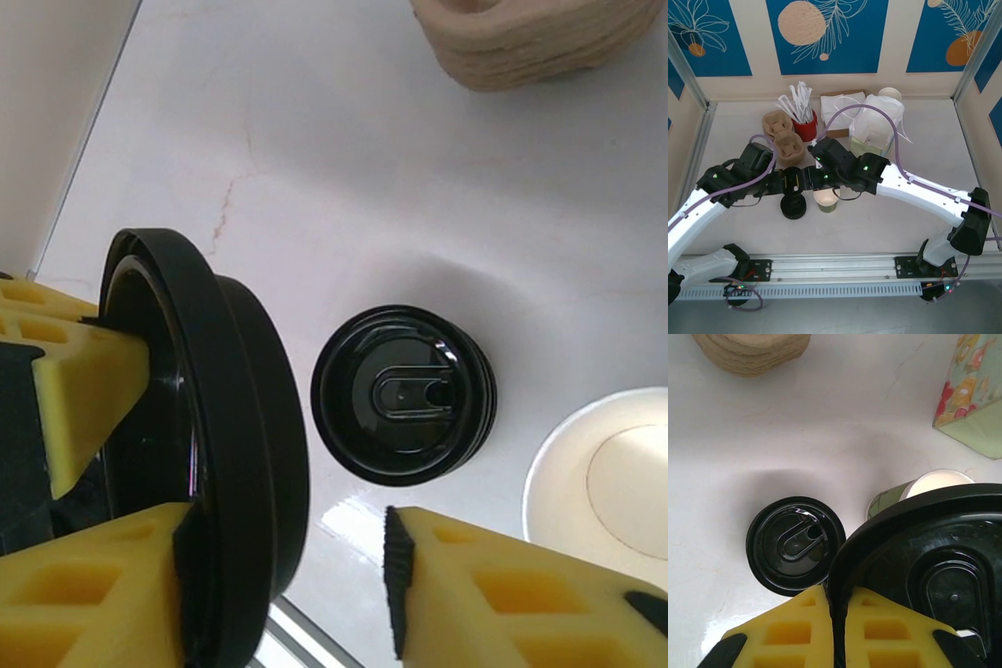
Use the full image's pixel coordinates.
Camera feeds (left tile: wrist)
from the fingertips, is the cup at [637, 480] under 0.1 meters away
Yes or no?
no
